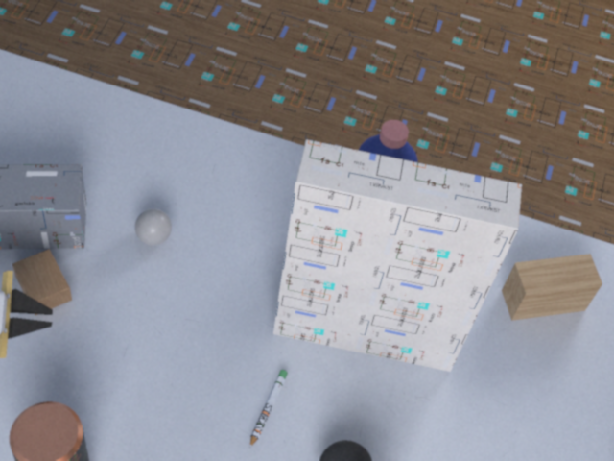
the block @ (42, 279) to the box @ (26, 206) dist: 8.3 centimeters
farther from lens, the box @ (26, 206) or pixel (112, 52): pixel (112, 52)
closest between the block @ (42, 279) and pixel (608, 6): the block @ (42, 279)
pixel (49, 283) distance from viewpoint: 114.5 centimeters
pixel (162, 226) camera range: 119.1 centimeters
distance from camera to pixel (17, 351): 112.8 centimeters
